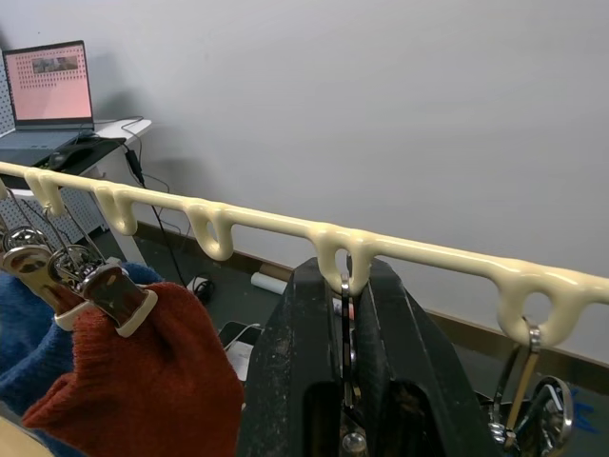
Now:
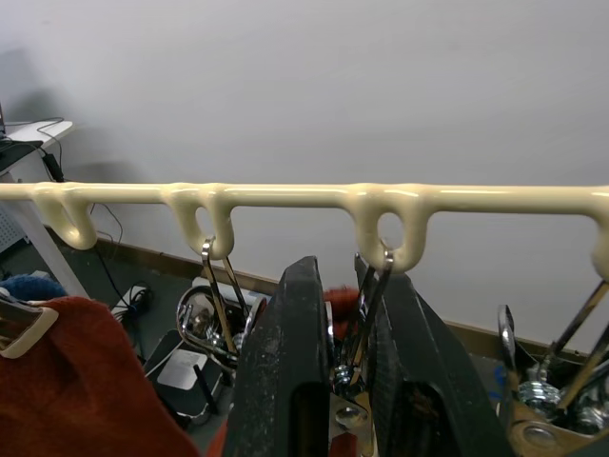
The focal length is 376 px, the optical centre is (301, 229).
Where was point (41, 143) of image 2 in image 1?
[124, 140]
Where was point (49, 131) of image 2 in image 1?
[131, 129]
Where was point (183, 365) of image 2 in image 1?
[240, 356]
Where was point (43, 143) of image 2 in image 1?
[126, 140]
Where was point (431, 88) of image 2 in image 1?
[514, 91]
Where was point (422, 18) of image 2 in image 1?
[510, 17]
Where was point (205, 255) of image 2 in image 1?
moved
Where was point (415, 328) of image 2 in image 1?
on the gripper
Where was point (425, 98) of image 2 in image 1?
[506, 102]
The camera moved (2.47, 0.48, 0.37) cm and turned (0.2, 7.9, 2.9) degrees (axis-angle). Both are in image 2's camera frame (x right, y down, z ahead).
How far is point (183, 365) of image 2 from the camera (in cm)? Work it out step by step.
Same point in image 1: (240, 356)
Lens distortion: small
Corrected for the turn = (240, 356) rotated by (-0.2, -7.9, -2.9) degrees = (192, 366)
Parallax in x = 192 - 183 = 9 px, too small to triangulate
Depth ≈ 99.0 cm
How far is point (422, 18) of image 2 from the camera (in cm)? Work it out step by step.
Same point in image 1: (510, 17)
Lens distortion: too large to triangulate
Depth ≈ 56.8 cm
